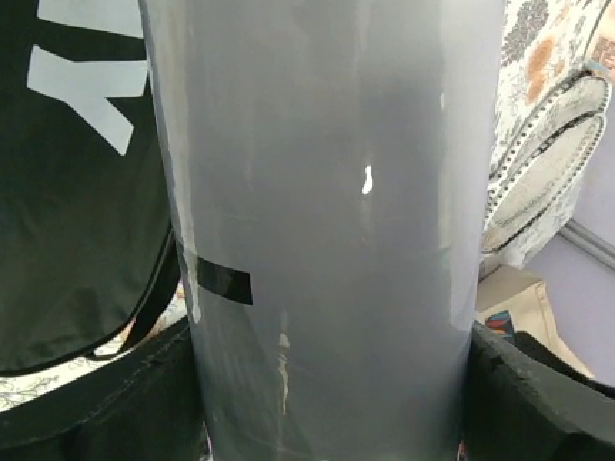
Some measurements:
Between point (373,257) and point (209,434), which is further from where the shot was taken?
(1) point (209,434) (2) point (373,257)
1
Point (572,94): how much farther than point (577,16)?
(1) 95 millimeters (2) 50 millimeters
1
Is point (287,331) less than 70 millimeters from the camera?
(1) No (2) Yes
1
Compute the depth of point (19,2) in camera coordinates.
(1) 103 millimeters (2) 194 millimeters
2
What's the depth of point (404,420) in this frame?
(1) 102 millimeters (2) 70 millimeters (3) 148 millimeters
1
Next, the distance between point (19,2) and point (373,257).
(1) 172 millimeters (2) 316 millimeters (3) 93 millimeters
1
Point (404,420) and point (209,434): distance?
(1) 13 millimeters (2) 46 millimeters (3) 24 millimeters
2
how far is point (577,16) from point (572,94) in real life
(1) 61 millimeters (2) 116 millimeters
2
